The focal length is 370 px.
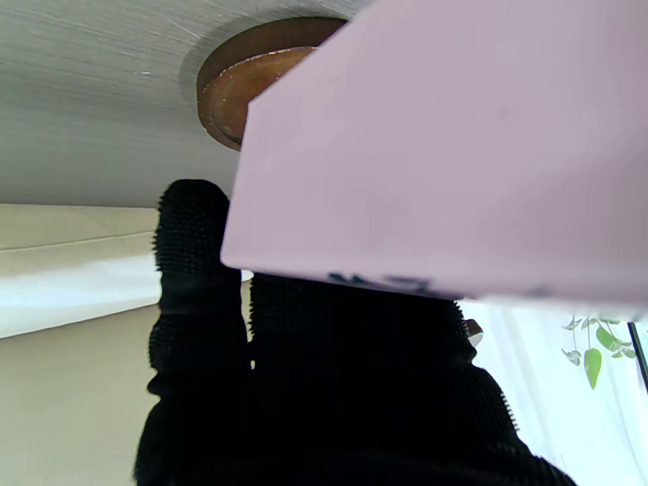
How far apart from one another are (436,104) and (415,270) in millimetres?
31

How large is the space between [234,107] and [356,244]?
0.164 m

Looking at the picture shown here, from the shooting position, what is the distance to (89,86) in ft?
0.649

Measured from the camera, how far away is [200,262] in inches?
3.97

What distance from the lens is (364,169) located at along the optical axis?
0.076 meters

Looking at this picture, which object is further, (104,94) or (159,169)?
(159,169)

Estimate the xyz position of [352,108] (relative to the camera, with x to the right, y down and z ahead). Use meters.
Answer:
(0.006, -0.030, 0.082)

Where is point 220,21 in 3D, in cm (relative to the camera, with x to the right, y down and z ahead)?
(-4.5, -9.6, 16.3)

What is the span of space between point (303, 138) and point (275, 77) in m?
0.112

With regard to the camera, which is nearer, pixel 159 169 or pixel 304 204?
pixel 304 204

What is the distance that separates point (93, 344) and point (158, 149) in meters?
0.213

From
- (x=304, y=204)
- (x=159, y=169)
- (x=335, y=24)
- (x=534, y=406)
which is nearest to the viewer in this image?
(x=304, y=204)

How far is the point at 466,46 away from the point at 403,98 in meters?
0.014

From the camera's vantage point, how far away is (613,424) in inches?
30.61

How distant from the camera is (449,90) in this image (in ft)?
0.215

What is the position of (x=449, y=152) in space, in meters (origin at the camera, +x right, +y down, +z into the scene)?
(0.022, -0.016, 0.063)

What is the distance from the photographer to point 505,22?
0.196ft

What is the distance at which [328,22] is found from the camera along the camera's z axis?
0.164m

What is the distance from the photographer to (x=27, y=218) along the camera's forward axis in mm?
364

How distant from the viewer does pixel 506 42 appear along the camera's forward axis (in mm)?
59

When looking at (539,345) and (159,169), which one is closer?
(159,169)

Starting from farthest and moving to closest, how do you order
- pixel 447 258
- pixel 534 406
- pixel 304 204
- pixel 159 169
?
pixel 534 406, pixel 159 169, pixel 304 204, pixel 447 258

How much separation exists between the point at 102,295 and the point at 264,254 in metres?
0.355
